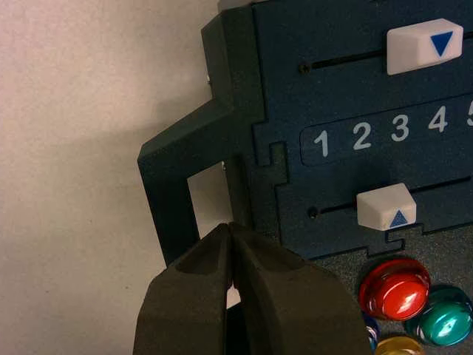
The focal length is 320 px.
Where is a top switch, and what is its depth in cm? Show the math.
Location: (424, 44)
Endpoints: (419, 23), (428, 66)
Size in pixels = √((428 − 419)² + (66 − 23)²) = 44 px
True size ≈ 1.2 cm
Depth = focal length × true size / size in pixels = 320 × 1.2 / 44 = 8.7 cm
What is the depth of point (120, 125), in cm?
15.1
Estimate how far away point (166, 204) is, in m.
0.112
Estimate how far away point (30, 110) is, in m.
0.144
